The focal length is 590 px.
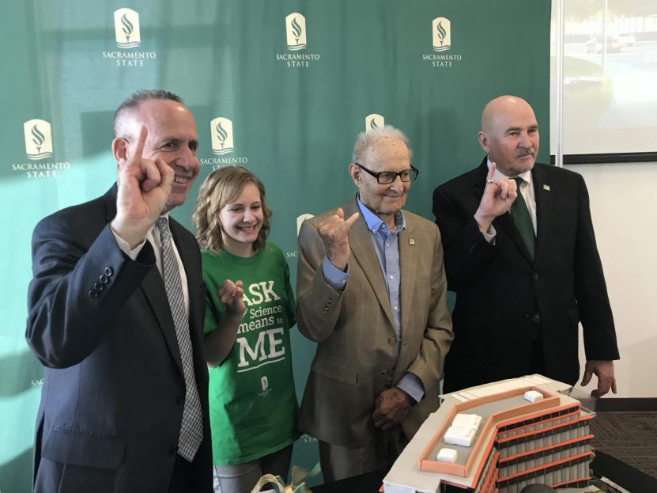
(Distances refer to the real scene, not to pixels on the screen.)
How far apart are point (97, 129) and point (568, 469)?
2.40 m

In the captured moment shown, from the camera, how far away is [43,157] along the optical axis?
273 centimetres

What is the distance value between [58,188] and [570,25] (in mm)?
3442

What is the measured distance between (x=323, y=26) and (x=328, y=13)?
67 millimetres

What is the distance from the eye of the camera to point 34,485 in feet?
4.61

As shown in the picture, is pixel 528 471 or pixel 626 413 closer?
pixel 528 471

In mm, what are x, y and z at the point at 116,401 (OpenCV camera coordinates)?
(-483, 353, 1343)

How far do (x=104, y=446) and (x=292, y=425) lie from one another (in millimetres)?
958

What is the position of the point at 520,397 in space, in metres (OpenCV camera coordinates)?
(0.44, 0.35, 1.36)

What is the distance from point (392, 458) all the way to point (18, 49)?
94.7 inches

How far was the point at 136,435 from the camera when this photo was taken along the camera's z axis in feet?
4.50

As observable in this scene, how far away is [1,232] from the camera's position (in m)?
2.72

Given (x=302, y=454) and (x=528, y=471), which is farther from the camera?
(x=302, y=454)

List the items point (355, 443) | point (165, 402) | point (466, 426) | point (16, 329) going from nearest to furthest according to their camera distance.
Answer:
point (466, 426) < point (165, 402) < point (355, 443) < point (16, 329)

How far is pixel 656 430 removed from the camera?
4.00m

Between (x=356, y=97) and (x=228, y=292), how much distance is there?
60.0 inches

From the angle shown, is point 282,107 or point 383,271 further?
point 282,107

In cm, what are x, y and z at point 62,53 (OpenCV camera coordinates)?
(-122, -89, 270)

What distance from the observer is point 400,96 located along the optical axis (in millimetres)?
3031

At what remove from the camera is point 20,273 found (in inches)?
108

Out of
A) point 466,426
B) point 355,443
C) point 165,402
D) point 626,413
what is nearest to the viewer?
point 466,426

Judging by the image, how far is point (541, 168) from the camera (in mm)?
2574

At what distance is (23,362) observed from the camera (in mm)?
2788
